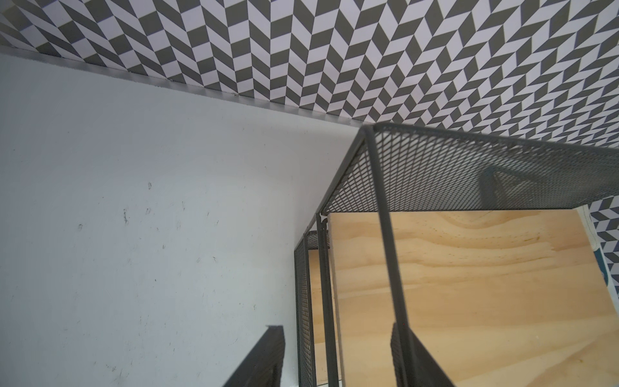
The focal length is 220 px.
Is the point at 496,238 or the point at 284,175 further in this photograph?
the point at 284,175

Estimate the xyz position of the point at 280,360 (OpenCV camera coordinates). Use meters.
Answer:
(-0.017, 0.059, 0.087)

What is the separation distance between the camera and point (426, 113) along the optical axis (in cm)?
41.2

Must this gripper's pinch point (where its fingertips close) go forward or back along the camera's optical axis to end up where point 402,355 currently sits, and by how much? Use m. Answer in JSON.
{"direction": "back", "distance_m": 0.020}

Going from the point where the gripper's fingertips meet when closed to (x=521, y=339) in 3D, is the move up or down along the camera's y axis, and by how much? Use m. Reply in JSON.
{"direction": "down", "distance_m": 0.055}

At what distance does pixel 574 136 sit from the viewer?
48.8 cm

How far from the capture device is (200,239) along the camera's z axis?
27.6 centimetres

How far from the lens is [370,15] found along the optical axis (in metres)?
0.26

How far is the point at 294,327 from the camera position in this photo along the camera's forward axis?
0.28m

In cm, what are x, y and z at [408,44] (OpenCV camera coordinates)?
(11.6, -20.2, 29.4)

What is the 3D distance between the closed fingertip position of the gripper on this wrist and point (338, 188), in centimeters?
7.0

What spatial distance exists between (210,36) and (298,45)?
0.367 feet

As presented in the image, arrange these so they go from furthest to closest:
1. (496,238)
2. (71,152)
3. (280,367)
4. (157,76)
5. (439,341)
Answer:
1. (157,76)
2. (71,152)
3. (496,238)
4. (439,341)
5. (280,367)

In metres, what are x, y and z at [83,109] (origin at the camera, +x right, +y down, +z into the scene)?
(-0.314, -0.116, 0.283)

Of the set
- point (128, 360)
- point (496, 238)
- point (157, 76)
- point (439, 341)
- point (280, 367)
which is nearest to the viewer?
point (280, 367)

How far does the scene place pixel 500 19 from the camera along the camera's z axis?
0.885ft

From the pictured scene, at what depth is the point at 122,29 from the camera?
0.27 metres

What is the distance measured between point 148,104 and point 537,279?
0.50 m

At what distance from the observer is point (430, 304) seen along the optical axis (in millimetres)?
172

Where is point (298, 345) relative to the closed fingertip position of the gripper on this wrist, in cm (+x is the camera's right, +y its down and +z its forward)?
(-3.2, 11.6, 17.6)

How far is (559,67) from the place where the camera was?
1.094 feet

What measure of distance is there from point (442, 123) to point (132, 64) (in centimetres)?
52.9

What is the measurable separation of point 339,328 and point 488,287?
135 millimetres

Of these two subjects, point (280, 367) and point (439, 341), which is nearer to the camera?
point (280, 367)

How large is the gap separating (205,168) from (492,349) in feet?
1.18

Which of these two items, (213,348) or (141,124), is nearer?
(213,348)

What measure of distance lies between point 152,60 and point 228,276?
0.30 metres
